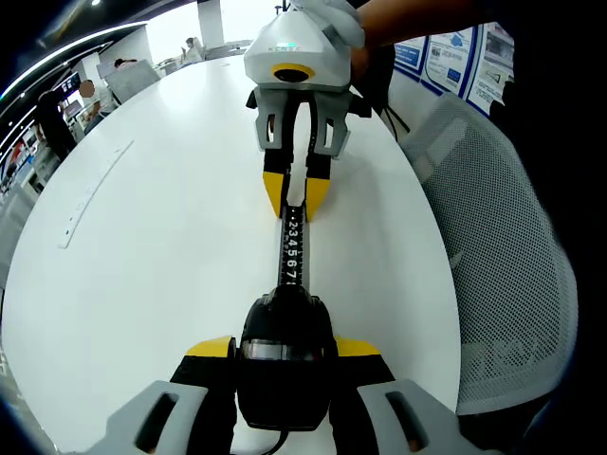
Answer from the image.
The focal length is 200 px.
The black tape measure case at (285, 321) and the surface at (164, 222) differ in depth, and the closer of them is the black tape measure case at (285, 321).
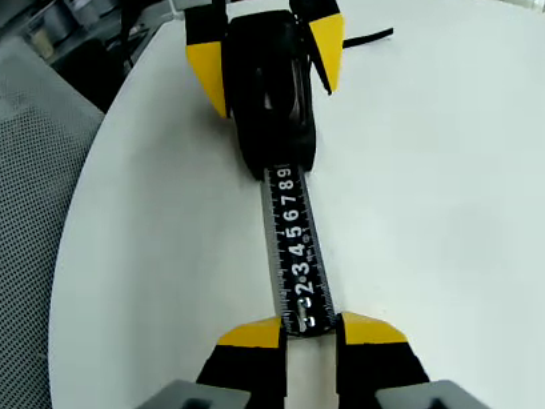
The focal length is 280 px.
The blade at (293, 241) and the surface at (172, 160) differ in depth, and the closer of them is the blade at (293, 241).
